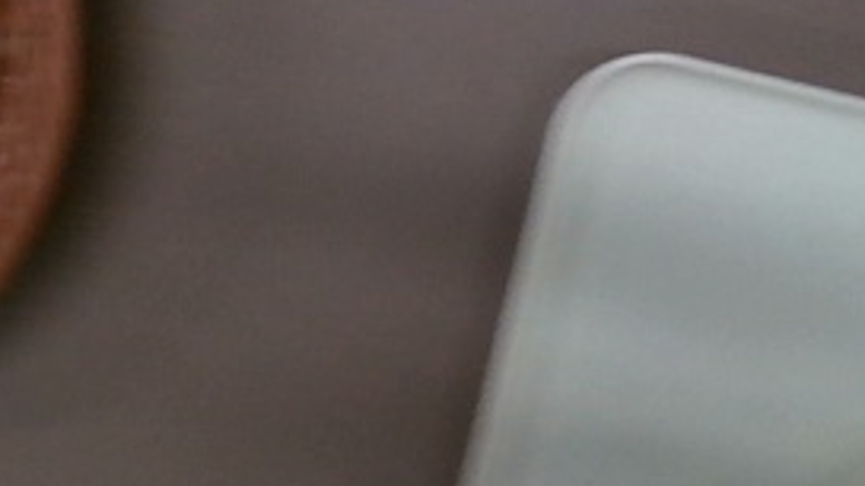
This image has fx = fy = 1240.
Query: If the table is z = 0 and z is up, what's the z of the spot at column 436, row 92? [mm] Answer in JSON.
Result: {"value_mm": 0}
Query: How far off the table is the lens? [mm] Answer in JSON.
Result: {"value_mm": 432}
